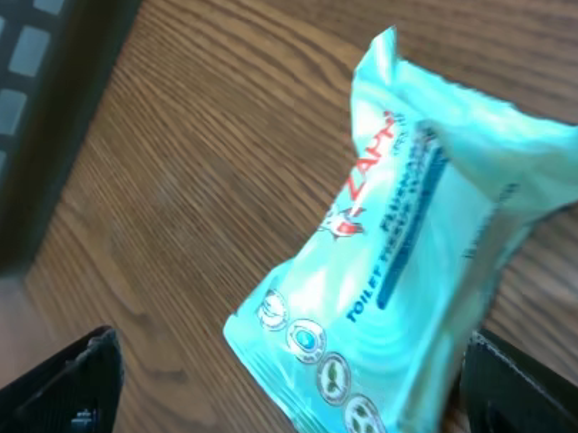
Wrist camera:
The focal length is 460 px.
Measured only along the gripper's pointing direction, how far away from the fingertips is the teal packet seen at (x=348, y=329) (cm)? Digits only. 3.2
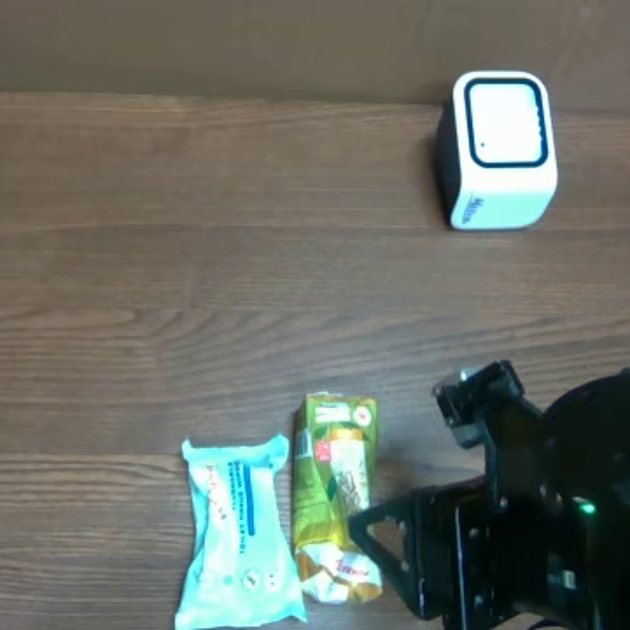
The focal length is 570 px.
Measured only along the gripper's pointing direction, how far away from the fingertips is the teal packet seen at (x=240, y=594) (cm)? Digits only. 17.9
